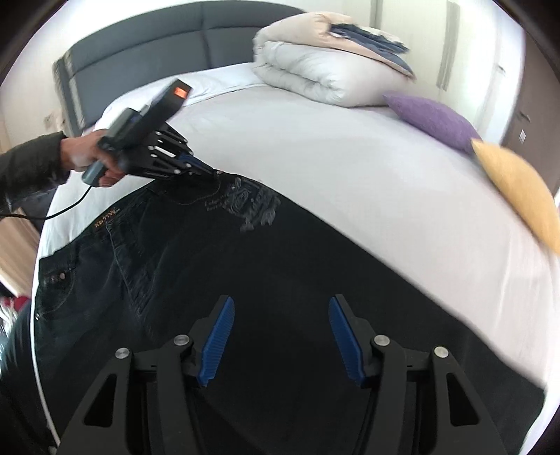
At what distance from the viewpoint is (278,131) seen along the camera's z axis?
46.6cm

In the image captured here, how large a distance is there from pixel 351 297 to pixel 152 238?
251mm

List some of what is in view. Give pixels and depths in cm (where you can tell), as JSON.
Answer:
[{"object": "rolled white quilted duvet", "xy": [314, 77], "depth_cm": 65.5}, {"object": "dark sleeve", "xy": [34, 168]}, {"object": "purple textured cushion", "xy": [433, 119], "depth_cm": 56.2}, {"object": "yellow cushion", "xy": [521, 189]}, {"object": "grey padded headboard", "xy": [156, 42]}]

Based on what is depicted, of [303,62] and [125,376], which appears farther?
[303,62]

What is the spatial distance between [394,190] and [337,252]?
18.9 centimetres

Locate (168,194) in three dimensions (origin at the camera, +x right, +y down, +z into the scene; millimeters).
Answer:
(-182, -78, 306)

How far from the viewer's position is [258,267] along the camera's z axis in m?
0.224

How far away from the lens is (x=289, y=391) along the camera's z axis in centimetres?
14.1

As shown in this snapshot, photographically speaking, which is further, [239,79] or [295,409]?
[239,79]

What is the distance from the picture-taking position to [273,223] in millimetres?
264

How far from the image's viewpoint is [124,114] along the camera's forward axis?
0.660 ft

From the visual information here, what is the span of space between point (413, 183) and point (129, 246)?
48.3cm

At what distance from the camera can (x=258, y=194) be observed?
30.0 cm

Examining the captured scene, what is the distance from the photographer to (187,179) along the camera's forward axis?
0.326m

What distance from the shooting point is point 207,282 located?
21.0 centimetres

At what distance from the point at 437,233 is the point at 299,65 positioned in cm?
85.0

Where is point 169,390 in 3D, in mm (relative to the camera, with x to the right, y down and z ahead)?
(-33, 43, 46)

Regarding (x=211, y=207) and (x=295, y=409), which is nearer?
(x=295, y=409)
